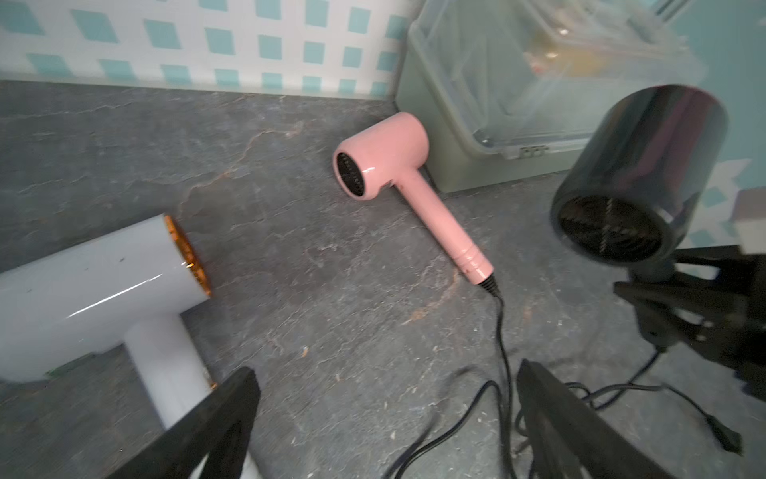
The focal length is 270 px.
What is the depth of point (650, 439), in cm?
34.1
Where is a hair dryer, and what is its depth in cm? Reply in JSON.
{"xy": [379, 158], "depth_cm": 30.9}
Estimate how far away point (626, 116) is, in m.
0.179
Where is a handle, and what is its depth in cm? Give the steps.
Pixel: (451, 235)
Endpoints: (401, 172), (485, 279)
Apparent size = √((485 − 401)² + (279 − 172)²) = 136 px
Actual size ≈ 16.3 cm
Distance from the camera = focal length × actual size ÷ apparent size = 270 × 16.3 ÷ 136 = 32.4 cm
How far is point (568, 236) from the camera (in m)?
0.200
